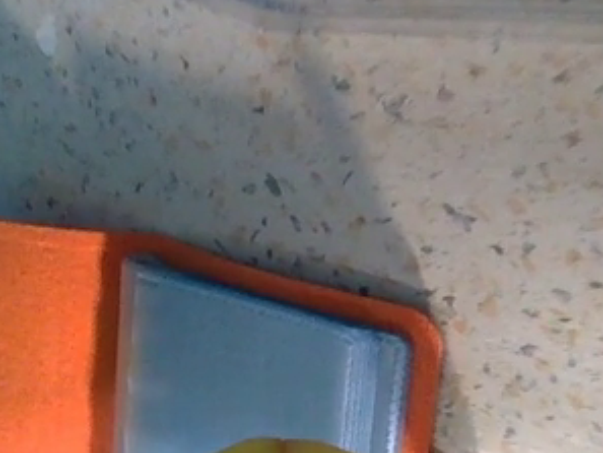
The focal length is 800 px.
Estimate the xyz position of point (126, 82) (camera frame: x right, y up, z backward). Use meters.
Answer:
(-0.041, 0.034, -0.183)

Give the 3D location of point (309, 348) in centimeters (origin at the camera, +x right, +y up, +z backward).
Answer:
(0.1, -2.3, -15.5)

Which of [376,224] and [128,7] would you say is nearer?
[376,224]

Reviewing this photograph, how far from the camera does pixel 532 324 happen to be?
14.6cm

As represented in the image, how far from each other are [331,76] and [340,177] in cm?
2.0

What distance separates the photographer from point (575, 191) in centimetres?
13.8

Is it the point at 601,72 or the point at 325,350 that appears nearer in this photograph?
the point at 601,72

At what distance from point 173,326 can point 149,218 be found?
2.9 centimetres

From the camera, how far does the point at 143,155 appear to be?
0.603 ft

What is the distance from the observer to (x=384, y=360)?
14.9 cm

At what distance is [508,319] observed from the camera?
148 mm

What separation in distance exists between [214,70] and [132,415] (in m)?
0.08

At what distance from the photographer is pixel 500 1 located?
0.451ft

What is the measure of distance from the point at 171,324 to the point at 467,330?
62 millimetres

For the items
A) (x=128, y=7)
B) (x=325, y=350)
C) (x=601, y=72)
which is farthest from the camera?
(x=128, y=7)

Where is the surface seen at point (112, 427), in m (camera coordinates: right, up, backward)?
(-0.044, -0.047, -0.188)

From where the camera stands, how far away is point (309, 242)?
0.17 m

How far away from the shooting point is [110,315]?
0.598 ft

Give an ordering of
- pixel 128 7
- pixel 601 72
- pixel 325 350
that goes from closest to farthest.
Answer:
pixel 601 72, pixel 325 350, pixel 128 7

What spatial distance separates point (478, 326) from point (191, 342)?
0.06 metres

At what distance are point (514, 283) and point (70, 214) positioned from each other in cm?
11.2

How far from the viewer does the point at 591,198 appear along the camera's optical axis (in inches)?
5.38

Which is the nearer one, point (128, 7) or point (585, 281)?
point (585, 281)
